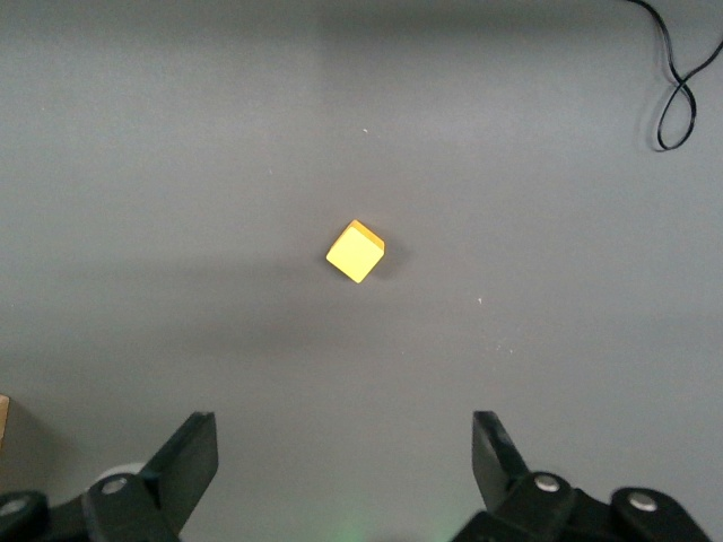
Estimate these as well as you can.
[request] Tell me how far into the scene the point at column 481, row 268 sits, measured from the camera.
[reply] 55.9cm.
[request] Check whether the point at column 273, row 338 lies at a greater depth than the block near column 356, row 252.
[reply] Yep.
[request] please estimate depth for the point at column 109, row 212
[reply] 56.5cm.
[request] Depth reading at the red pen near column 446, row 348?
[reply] Not found.
